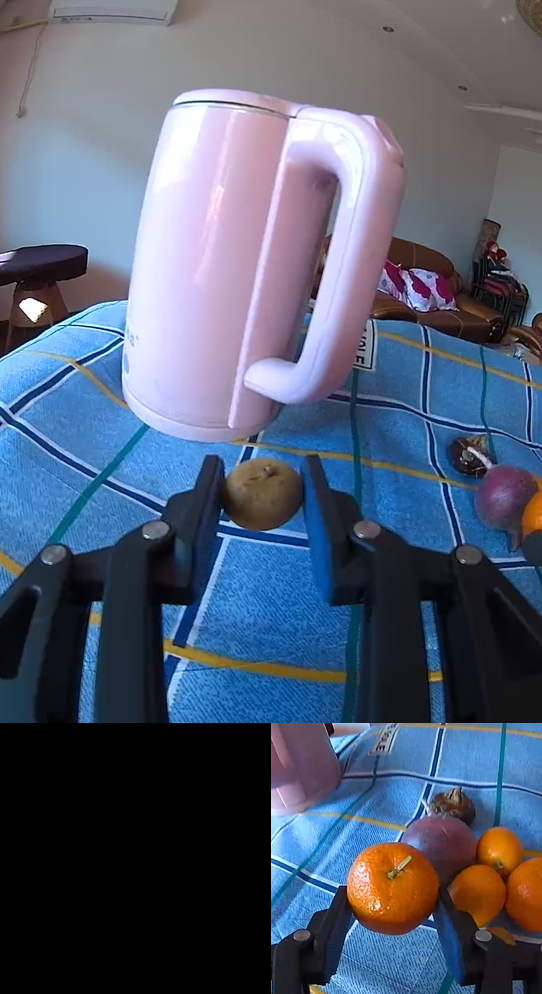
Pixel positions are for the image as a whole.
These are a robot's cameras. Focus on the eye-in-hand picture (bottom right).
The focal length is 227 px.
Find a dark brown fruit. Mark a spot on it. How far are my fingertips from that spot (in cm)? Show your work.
Where the fingertips would meet: pixel (392, 895), depth ≈ 12.9 cm
Dark brown fruit: pixel (454, 803), depth ≈ 19.4 cm
Ahead = object depth - fingertip depth = 19.4 - 12.9 = 6.5 cm
Right of the fingertips ≈ 5.6 cm
Down from the fingertips ≈ -6.3 cm
Straight-line distance = √(ahead² + right² + down²) = √(6.5² + 5.6² + (-6.3)²) = 10.6 cm
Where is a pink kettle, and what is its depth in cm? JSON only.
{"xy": [274, 727], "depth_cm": 21.0}
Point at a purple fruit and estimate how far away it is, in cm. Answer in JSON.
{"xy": [440, 843], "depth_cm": 13.9}
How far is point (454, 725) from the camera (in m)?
0.257
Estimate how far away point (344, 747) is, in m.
0.394
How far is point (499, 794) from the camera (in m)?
0.214
